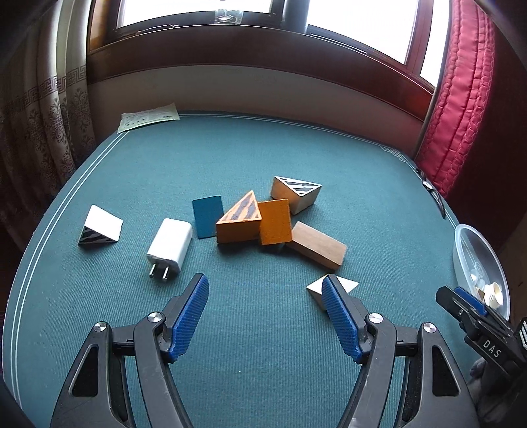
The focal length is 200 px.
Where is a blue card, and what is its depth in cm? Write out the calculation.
Location: (208, 216)
Opposite edges: (206, 197), (212, 237)
Size in pixels = sqrt((212 - 206)^2 + (237 - 197)^2) = 40 px
Physical size: about 3.9 cm
Depth = focal length * physical size / size in pixels = 200 * 3.9 / 40 = 19.5 cm
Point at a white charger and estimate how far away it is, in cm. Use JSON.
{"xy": [170, 245], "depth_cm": 16.0}
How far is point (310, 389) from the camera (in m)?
0.115
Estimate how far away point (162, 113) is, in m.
0.383
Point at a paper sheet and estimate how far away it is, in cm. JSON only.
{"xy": [150, 117], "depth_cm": 36.3}
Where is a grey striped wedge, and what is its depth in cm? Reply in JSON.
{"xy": [296, 193], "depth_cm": 21.6}
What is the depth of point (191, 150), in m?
0.297
